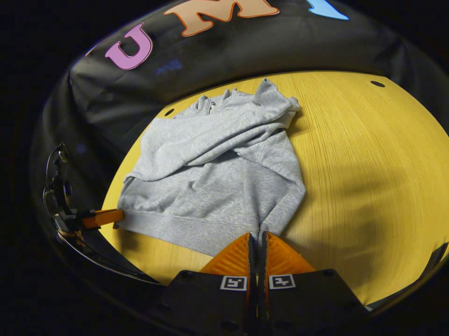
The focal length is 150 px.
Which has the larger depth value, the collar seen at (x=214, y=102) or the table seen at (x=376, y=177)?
It would be the collar.
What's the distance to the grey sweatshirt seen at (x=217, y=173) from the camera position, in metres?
Approximately 0.233 m.
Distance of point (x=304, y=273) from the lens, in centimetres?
Point (x=304, y=273) sits about 5.6 cm away.
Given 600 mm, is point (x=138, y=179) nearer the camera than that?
Yes
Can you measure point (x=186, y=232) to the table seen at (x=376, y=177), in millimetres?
Just about 279 mm.
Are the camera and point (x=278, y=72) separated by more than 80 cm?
No
